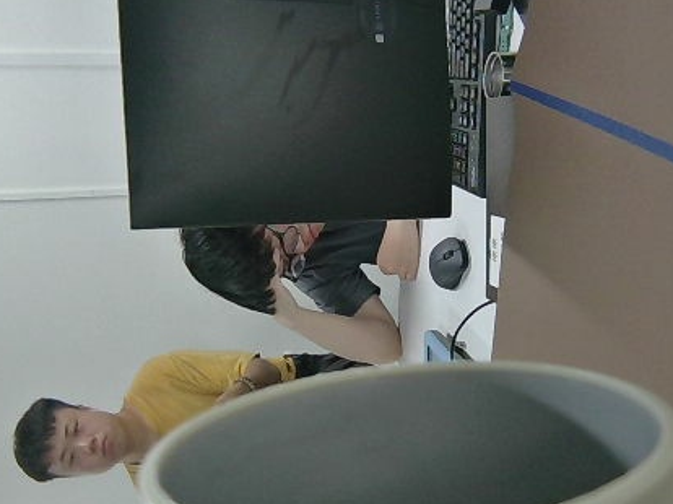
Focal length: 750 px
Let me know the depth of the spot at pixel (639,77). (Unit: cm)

48.9 cm.

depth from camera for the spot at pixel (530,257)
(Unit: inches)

That's 26.2 in.

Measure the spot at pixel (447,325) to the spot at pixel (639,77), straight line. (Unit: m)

Roughly 0.775 m in a straight line.

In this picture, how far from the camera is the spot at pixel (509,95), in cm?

Its depth is about 83.4 cm.

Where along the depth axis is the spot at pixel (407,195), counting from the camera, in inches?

Its depth is about 29.7 in.

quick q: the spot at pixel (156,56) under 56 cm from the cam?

no

